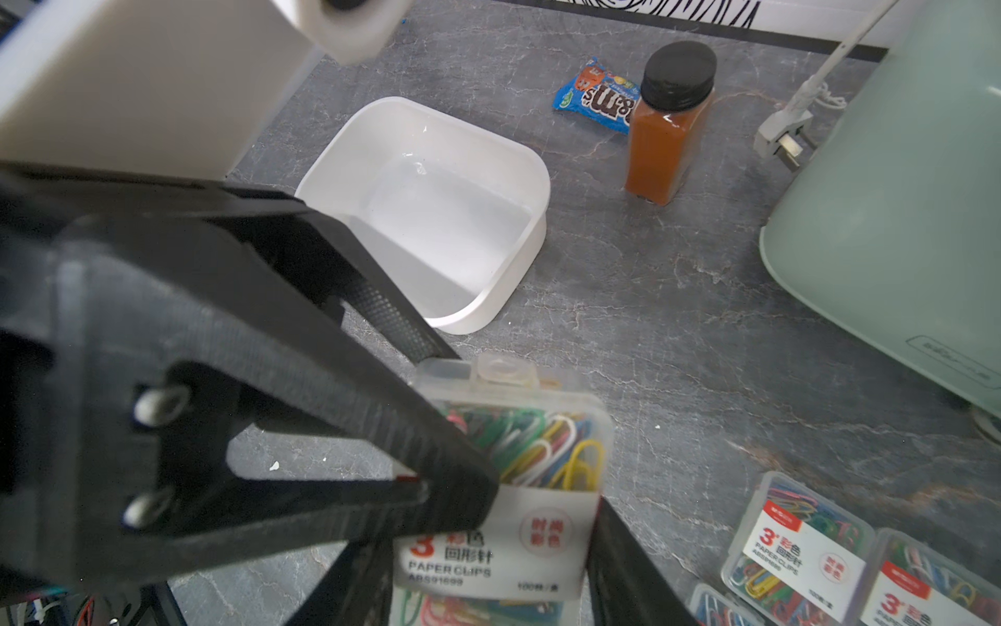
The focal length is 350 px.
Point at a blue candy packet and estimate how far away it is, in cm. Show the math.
Pixel: (593, 97)
Opposite edges: (590, 118), (607, 71)
Apparent size = sqrt((607 - 590)**2 + (118 - 71)**2) = 50 px
Real size ~ 4.7 cm
Distance from the camera = focal length * real size / apparent size = 350 * 4.7 / 50 = 32.9 cm
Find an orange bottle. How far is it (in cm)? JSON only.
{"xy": [669, 123], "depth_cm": 23.5}
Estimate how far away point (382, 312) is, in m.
0.101
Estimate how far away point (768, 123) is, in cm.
26.0
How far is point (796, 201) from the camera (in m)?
0.218
